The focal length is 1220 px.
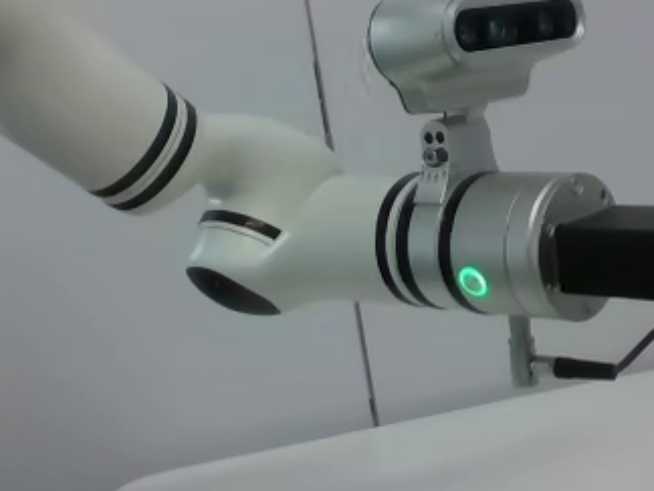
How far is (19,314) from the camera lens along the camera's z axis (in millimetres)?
855

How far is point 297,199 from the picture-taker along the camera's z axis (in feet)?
1.92

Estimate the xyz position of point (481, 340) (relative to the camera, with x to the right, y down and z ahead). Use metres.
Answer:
(0.113, 0.070, 0.895)

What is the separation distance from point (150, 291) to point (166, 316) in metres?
0.02

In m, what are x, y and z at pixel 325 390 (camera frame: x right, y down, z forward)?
(-0.001, 0.105, 0.884)

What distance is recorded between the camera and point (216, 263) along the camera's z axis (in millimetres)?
591

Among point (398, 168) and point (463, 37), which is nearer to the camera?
point (463, 37)

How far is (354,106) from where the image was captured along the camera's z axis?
870 millimetres

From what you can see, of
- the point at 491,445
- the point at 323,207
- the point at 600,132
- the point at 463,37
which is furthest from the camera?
the point at 600,132

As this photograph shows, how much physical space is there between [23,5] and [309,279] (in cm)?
17.6

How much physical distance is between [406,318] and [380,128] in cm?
13.9

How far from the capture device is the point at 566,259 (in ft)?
1.57

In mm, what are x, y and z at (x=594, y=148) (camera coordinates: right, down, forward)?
(198, -72, 894)

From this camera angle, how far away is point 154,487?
2.728 ft

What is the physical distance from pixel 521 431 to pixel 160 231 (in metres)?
0.28

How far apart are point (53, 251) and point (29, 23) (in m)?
0.36

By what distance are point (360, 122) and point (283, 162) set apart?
29.1 centimetres

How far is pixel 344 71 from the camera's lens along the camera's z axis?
866 millimetres

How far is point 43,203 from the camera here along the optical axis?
850 millimetres

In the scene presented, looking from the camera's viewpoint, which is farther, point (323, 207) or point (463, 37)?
point (323, 207)

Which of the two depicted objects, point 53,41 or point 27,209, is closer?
point 53,41

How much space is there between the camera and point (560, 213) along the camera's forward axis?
1.593ft

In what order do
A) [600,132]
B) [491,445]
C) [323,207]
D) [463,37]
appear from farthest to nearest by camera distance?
[600,132] > [491,445] > [323,207] > [463,37]
